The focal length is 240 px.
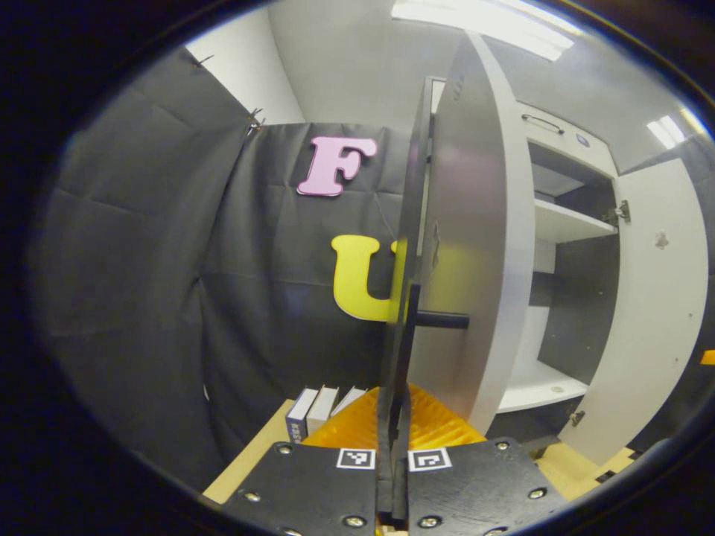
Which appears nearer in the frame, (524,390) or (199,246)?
(524,390)

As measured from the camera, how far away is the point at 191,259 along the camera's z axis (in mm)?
344

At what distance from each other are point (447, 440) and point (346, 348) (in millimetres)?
294

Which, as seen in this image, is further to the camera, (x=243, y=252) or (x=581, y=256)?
(x=243, y=252)

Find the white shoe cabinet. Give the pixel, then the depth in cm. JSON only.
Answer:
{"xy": [565, 222], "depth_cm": 16.4}

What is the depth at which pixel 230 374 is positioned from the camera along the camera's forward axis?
1.179 ft

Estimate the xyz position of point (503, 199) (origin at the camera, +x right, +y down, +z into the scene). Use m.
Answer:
(0.061, -0.034, 0.084)

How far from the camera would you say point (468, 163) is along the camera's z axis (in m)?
0.12

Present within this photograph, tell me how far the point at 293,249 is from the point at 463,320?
29.6 centimetres

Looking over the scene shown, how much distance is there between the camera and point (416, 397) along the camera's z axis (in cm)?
10.8

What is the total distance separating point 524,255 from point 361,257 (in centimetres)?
27.6

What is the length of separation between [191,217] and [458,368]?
44.2 cm

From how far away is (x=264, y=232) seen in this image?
0.35 m

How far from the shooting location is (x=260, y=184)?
35.7 centimetres

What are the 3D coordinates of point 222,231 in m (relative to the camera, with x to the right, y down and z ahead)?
(-0.234, -0.069, 0.357)

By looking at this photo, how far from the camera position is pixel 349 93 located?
0.71 m

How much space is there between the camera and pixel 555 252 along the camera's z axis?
0.816 feet
